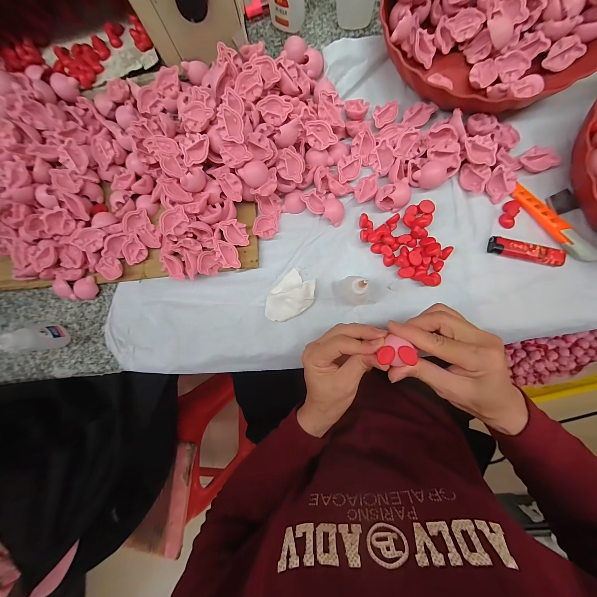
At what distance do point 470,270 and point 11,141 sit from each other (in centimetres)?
56.1

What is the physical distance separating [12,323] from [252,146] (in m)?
0.414

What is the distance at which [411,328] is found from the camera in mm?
229

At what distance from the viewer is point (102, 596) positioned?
3.556 feet

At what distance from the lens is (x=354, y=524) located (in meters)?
0.206

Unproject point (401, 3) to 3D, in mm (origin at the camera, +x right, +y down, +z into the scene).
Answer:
(115, -330, 286)

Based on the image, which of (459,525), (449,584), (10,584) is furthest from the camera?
(10,584)

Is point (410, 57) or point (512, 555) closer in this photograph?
point (512, 555)

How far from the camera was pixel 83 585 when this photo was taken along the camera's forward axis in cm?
102.1

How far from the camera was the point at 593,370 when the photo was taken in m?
0.858

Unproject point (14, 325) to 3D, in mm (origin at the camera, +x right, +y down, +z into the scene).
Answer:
(-399, 38, 359)

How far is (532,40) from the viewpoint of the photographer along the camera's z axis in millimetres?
287

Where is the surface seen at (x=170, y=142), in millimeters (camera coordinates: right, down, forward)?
(-153, -185, 303)

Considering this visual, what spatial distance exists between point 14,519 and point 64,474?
57mm

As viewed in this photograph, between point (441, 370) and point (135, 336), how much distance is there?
1.162 feet

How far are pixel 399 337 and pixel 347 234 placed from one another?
0.146m

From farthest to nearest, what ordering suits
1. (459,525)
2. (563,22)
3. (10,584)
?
(10,584), (563,22), (459,525)

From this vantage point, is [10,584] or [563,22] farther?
[10,584]

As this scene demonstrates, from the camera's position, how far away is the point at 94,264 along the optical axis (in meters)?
0.326

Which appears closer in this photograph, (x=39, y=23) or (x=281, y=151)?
(x=281, y=151)

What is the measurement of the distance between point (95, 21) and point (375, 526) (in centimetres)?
67.6

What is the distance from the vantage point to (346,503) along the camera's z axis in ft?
0.744

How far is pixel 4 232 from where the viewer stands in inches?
12.77
